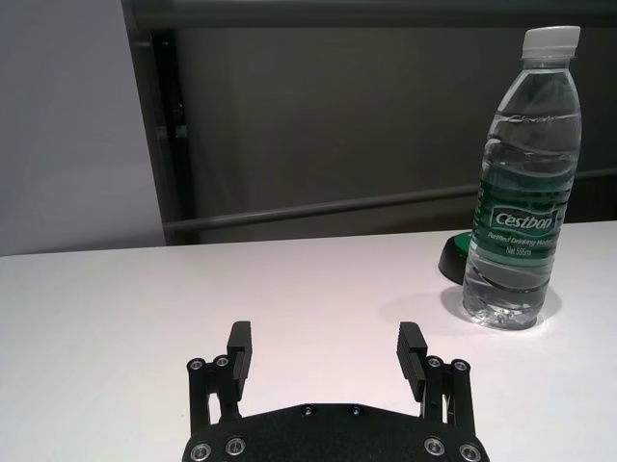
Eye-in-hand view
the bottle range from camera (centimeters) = 25.7
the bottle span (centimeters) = 22.3
